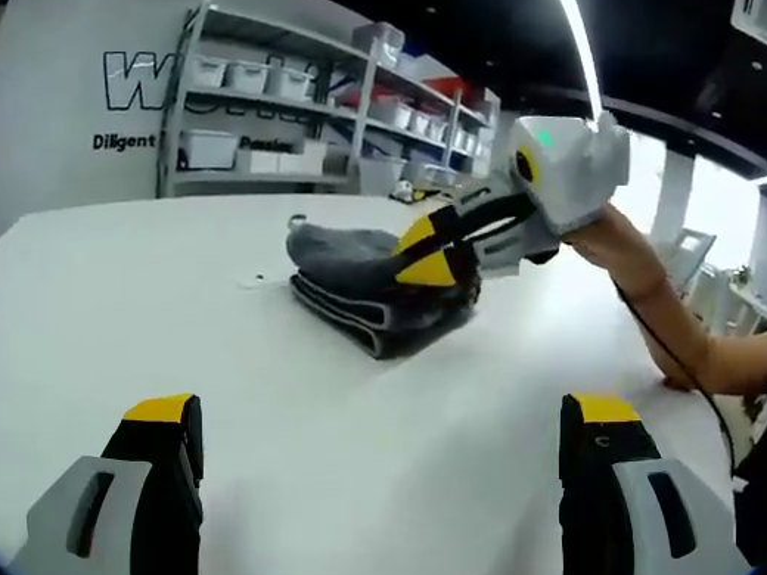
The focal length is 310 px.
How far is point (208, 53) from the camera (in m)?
1.800
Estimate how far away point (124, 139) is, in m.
1.588
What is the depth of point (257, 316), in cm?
29.1
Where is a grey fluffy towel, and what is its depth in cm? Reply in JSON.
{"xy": [348, 267], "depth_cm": 28.3}
